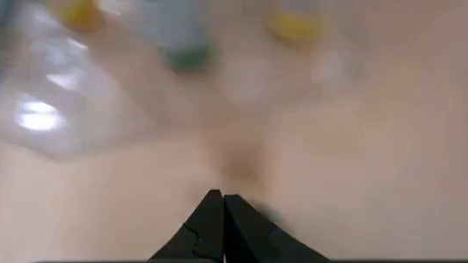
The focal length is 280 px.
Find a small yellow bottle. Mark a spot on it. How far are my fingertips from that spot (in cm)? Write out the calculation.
Where the fingertips would meet: pixel (225, 203), depth: about 10.9 cm
Small yellow bottle: pixel (296, 18), depth: about 18.4 cm
Ahead = object depth - fingertip depth = 18.4 - 10.9 = 7.5 cm
Right of the fingertips: about 5.4 cm
Down from the fingertips: about -10.8 cm
Straight-line distance = sqrt(ahead^2 + right^2 + down^2) = sqrt(7.5^2 + 5.4^2 + (-10.8)^2) = 14.2 cm
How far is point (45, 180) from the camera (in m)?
0.193
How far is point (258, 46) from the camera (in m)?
0.184
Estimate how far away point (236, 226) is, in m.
0.078
